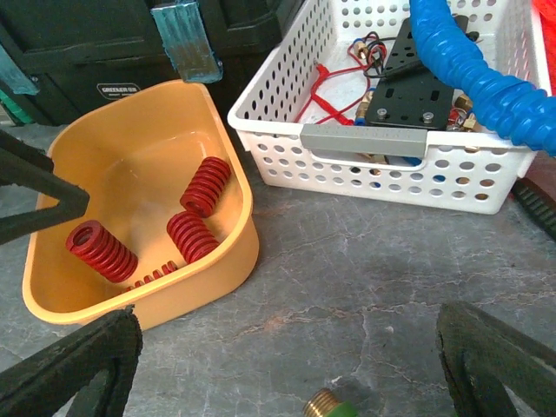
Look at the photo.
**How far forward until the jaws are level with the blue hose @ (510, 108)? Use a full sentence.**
To be level with the blue hose @ (510, 108), the gripper must still advance 10.4 cm.

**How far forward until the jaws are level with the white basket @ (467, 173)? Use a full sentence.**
To be level with the white basket @ (467, 173), the gripper must still advance 13.7 cm.

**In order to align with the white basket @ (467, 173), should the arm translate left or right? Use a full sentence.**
Relative to the gripper, the white basket @ (467, 173) is on the right.

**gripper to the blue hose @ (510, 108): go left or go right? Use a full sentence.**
To reach the blue hose @ (510, 108), the hand has to go right.

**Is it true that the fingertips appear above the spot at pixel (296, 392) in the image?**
Yes.

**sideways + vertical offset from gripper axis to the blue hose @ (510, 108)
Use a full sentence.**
The alignment correction needed for the blue hose @ (510, 108) in the tool frame is 11.5 cm right and 4.1 cm up.

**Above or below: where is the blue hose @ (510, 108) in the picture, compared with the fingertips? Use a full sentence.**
The blue hose @ (510, 108) appears above the fingertips in the picture.

